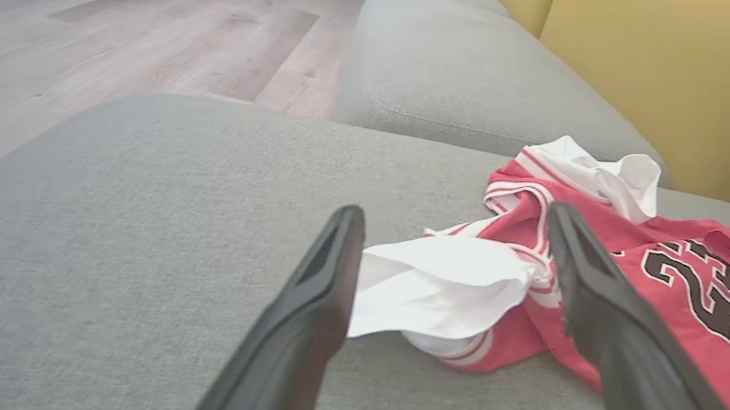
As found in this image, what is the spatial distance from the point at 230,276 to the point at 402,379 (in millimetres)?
115

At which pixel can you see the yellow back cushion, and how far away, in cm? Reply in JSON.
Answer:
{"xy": [699, 62], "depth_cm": 70.5}

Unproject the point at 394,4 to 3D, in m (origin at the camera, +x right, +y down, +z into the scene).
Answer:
(0.069, -0.519, 1.165)

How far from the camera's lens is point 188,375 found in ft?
0.781

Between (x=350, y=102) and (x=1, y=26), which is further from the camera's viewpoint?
(x=1, y=26)

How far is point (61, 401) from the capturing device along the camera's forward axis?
0.224m

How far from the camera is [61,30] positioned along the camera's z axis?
4.568ft

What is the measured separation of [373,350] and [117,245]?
6.47 inches

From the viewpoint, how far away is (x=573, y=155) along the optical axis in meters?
0.385

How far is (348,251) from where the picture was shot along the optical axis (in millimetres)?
94

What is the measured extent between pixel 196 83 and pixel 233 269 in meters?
1.126

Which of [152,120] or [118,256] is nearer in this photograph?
[118,256]

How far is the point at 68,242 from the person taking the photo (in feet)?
0.988

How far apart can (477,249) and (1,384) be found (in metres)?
0.222

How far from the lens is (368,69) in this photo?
75.5cm

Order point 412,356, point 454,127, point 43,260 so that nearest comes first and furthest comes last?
point 412,356 → point 43,260 → point 454,127

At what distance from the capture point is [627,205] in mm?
358

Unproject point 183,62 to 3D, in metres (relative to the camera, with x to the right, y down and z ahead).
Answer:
(-0.519, -0.411, 1.394)
